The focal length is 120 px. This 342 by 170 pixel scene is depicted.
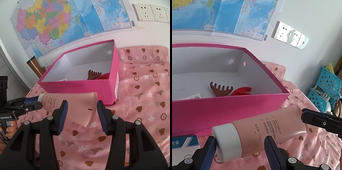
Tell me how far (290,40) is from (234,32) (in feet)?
0.933

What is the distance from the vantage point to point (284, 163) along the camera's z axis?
0.221ft

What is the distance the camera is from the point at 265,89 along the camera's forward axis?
317 millimetres

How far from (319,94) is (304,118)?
83.7cm

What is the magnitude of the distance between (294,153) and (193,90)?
315 mm

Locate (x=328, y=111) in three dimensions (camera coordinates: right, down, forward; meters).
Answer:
(0.634, 0.191, 0.853)

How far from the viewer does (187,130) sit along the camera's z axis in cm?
16.0

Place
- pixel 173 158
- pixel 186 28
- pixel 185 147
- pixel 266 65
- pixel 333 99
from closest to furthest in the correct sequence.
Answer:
1. pixel 173 158
2. pixel 185 147
3. pixel 186 28
4. pixel 266 65
5. pixel 333 99

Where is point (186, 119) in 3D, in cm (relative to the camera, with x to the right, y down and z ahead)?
(-10.7, 4.9, 14.4)

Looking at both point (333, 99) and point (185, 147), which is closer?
point (185, 147)

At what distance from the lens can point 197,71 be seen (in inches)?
13.89

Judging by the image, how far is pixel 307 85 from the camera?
91.4cm

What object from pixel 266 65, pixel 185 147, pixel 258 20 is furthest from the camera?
pixel 266 65

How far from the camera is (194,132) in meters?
0.174

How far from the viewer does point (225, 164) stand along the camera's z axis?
165 mm

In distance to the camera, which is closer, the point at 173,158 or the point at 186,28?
the point at 173,158

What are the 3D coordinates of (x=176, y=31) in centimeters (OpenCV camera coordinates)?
(-23.6, -18.5, 27.1)

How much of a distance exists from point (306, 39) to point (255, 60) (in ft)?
1.370

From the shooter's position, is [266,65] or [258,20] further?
[266,65]

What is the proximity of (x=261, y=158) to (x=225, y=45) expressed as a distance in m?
0.337

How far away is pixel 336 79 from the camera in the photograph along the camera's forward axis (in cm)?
73.5

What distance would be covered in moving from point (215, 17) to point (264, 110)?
0.322 m

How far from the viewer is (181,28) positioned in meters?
0.276
